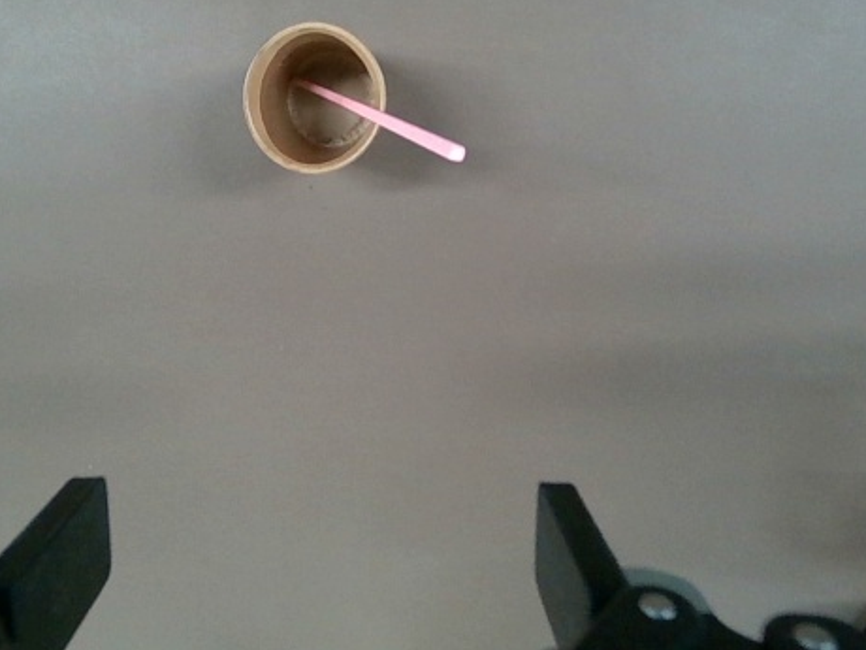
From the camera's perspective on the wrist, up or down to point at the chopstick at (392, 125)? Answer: up
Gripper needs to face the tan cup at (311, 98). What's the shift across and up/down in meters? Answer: 0.033 m to the left, 0.113 m up
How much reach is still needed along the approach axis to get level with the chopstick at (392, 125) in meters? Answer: about 0.238 m
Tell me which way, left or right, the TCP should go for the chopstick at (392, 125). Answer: right
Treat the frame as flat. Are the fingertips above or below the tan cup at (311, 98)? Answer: below
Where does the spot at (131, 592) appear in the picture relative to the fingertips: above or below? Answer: below
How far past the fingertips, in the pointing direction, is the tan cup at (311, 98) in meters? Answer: about 0.379 m
